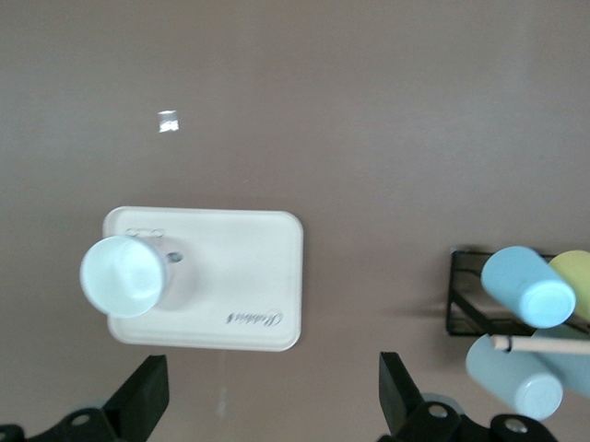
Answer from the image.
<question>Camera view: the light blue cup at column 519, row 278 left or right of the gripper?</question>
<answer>right</answer>
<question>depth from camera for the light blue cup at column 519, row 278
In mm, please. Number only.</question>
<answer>396</answer>
